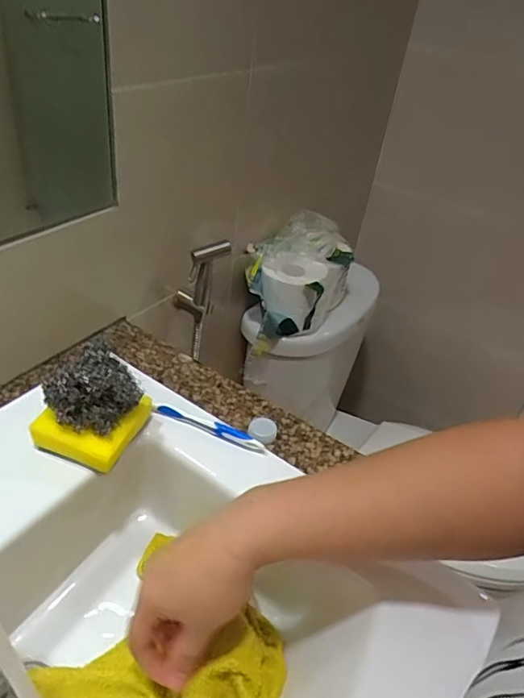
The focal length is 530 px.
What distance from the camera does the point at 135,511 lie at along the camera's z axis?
54.9 cm

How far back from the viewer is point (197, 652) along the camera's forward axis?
35.4 cm

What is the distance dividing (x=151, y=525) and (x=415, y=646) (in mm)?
278

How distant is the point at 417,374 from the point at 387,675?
1.54 m

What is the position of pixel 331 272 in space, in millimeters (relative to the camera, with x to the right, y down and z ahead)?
(132, -144, 995)

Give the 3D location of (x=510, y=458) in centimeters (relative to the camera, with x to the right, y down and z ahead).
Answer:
(16.0, 7.0, 33.7)

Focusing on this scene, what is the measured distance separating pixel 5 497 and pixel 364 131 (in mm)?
879

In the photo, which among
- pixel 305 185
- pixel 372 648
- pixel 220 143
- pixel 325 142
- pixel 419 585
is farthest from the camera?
pixel 305 185

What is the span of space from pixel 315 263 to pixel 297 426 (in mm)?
452

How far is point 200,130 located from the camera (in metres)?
0.90

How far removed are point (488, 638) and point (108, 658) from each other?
290 mm

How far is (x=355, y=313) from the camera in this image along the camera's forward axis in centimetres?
127.1

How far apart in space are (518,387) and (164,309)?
5.000ft

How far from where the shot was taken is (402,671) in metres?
0.36

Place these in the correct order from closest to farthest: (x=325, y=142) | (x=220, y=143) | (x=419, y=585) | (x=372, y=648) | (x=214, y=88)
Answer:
(x=372, y=648) → (x=419, y=585) → (x=214, y=88) → (x=220, y=143) → (x=325, y=142)

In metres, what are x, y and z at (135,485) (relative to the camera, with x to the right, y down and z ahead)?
(-0.131, 0.141, 0.544)

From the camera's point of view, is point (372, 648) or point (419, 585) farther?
point (419, 585)

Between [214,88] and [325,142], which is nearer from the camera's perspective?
[214,88]

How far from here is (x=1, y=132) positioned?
192.1 cm

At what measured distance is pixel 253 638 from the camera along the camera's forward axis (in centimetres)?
40.1

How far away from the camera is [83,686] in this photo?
402mm

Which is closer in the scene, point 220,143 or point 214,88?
point 214,88

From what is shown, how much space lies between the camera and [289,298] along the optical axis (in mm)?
933
